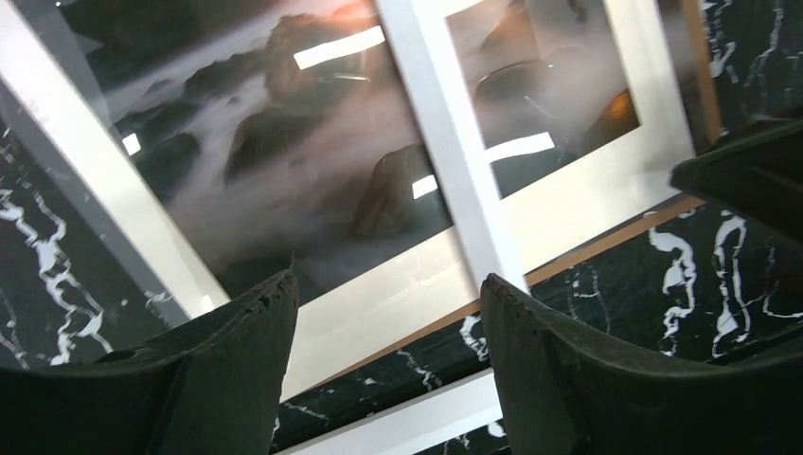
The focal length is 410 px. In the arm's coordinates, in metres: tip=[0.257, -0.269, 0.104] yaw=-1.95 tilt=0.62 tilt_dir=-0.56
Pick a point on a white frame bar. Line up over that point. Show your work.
White frame bar: at (31, 75)
Spot straight below the gripper: (370, 223)
Error right in the picture ≈ -0.159 m
Error up in the picture ≈ 0.075 m
Picture right, in the arm's axes = (cos(yaw), sin(yaw)) = (cos(-1.95), sin(-1.95)) = (-0.370, -0.929)
Picture up, in the arm's axes = (-sin(yaw), cos(yaw)) = (0.929, -0.370)
Move = error right * picture right + error up * picture up = -0.159 * (-0.370, -0.929) + 0.075 * (0.929, -0.370) = (0.129, 0.120) m
Target = tip + move = (0.257, -0.269) + (0.129, 0.120) = (0.386, -0.149) m
Distance to move = sqrt(0.129^2 + 0.120^2) = 0.176 m
Lined up before moving (within 0.02 m)? 0.176 >= 0.02, so no
